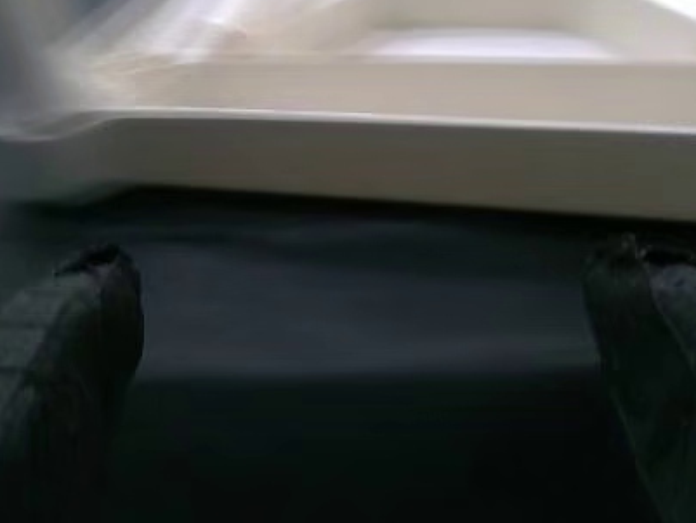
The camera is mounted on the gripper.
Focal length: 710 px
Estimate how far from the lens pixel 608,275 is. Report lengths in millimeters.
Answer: 99
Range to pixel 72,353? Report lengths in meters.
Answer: 0.078
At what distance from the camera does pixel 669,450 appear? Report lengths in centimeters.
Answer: 8.5
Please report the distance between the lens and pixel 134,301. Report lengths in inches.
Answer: 3.9
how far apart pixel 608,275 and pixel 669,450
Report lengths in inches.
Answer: 0.9
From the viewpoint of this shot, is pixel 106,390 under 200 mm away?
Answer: Yep
